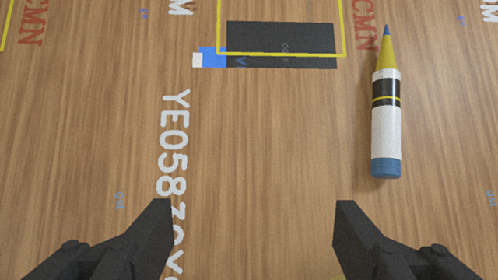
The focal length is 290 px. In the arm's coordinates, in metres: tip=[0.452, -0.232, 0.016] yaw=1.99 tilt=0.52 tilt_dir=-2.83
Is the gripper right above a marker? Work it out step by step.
Marker: at (386, 113)
Going straight down, the gripper lands at: (247, 218)
Error right in the image ≈ 0.086 m
Error up in the image ≈ 0.066 m
Image right, in the arm's axes = (cos(yaw), sin(yaw)) = (cos(1.99), sin(1.99)) = (-0.407, 0.913)
Image up, in the arm's axes = (-sin(yaw), cos(yaw)) = (-0.913, -0.407)
Move = error right * image right + error up * image up = 0.086 * (-0.407, 0.913) + 0.066 * (-0.913, -0.407) = (-0.095, 0.052) m
New position = tip + move = (0.452, -0.232) + (-0.095, 0.052) = (0.357, -0.180) m
Distance to move = sqrt((-0.095)^2 + 0.052^2) = 0.108 m
Lined up (within 0.02 m)? 0.108 >= 0.02, so no
